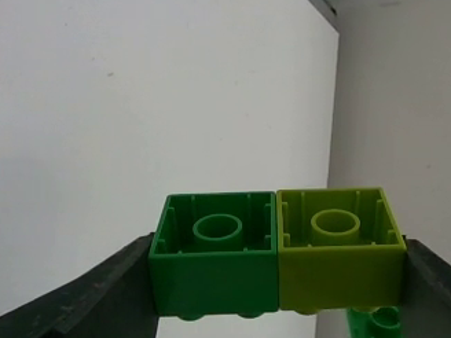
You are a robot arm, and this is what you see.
(1) If you tore the picture into two strips with a vertical tear separating the lego block seen at 213,245 from the two-brick block seen at 312,275, which strip would the two-brick block seen at 312,275 be on, the right or left strip?
Solution: right
(2) If the lego block seen at 213,245 and the two-brick block seen at 312,275 were accidentally swapped, on which side of the lego block seen at 213,245 would the two-brick block seen at 312,275 then be, left or right?
Solution: left
